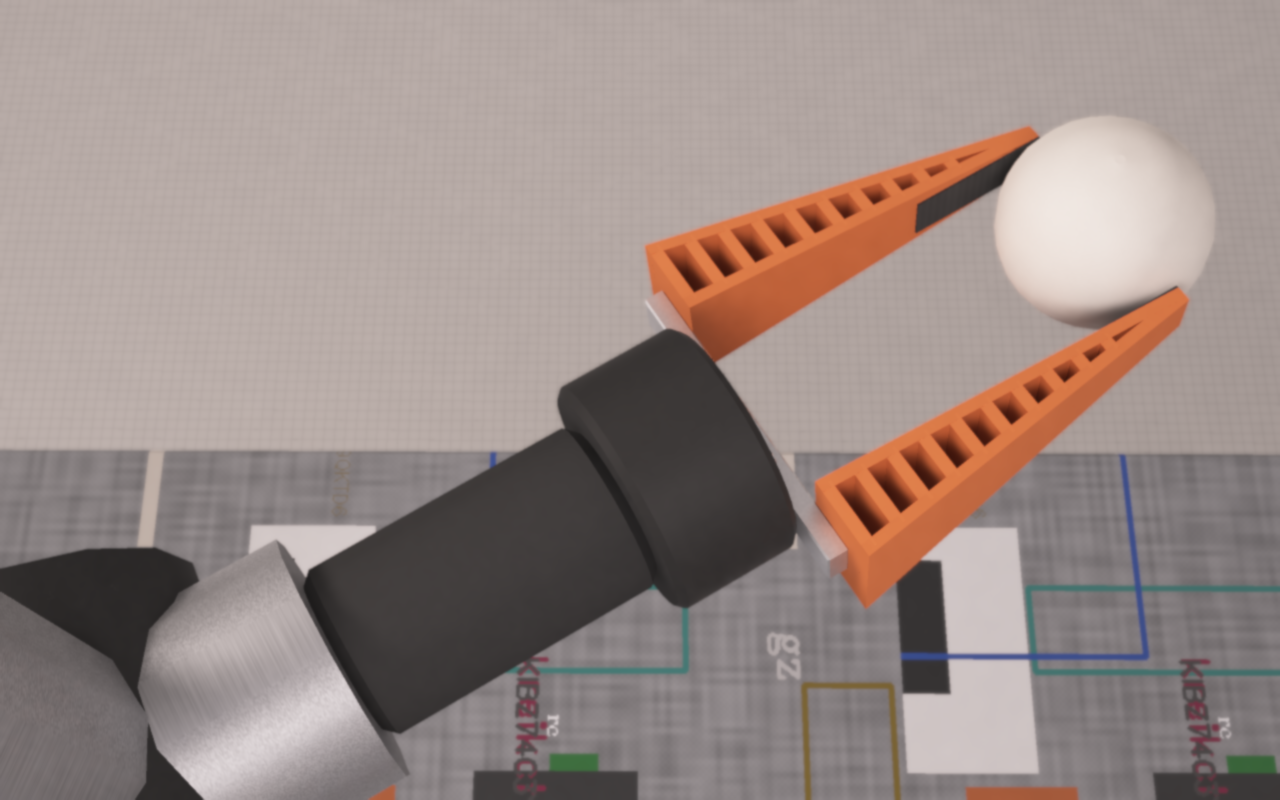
camera depth of the spot at pixel (1144, 234) ... 40.9 centimeters
which nearer the spot at pixel (841, 391) or the ball located at (1103, 220) ... the ball located at (1103, 220)
Distance (the spot at pixel (1144, 234), the ball located at (1103, 220)) ... 1.1 centimeters
measured depth of the spot at pixel (70, 675) ... 33.5 centimeters
measured depth of the spot at pixel (553, 614) ... 39.0 centimeters
